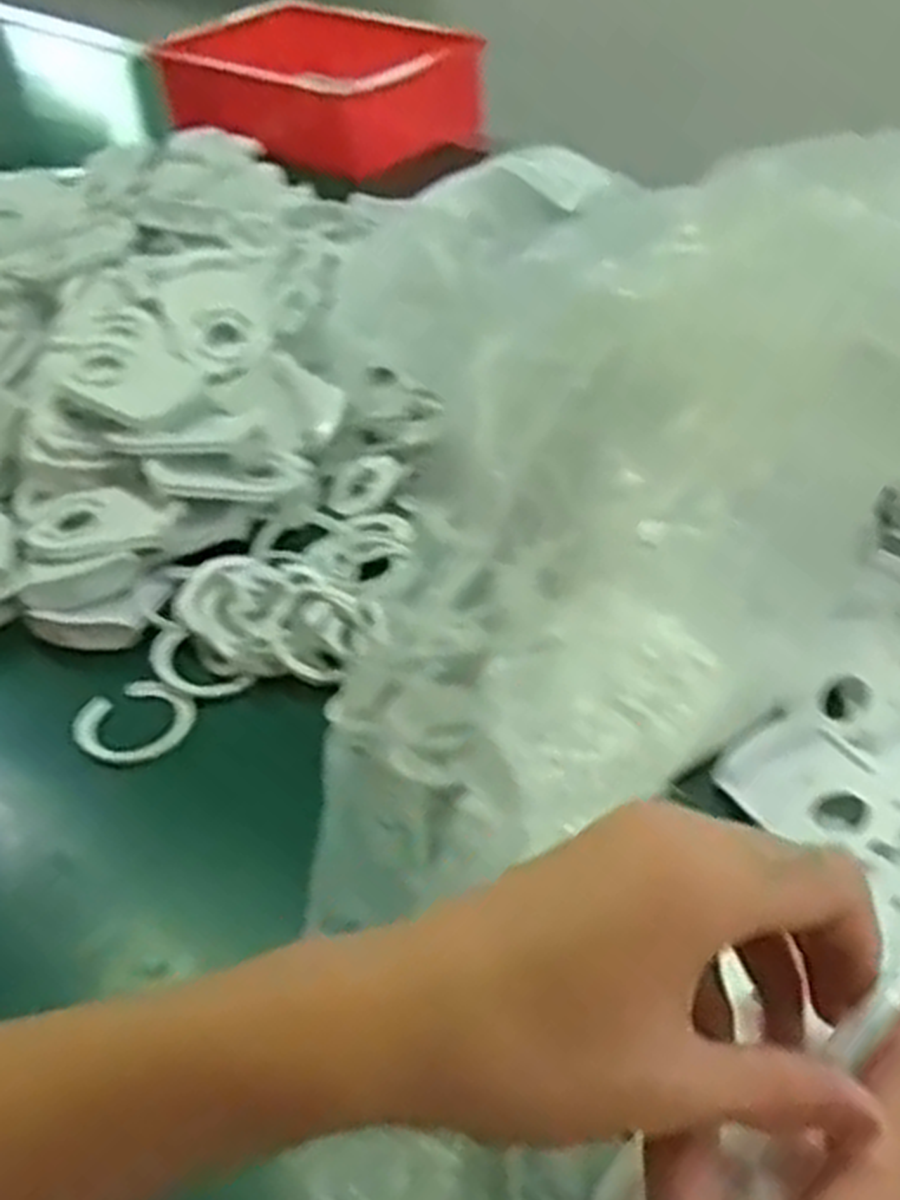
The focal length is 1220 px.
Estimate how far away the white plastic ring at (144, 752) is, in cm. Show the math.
Opposite edges: (77, 748), (194, 700)
True span ~ 6.0 cm
Span in the image = sqrt((194 - 77)**2 + (748 - 700)**2) = 126 px
Distance = focal length * true span / span in the image = 1220 * 6.0 / 126 = 58.1 cm
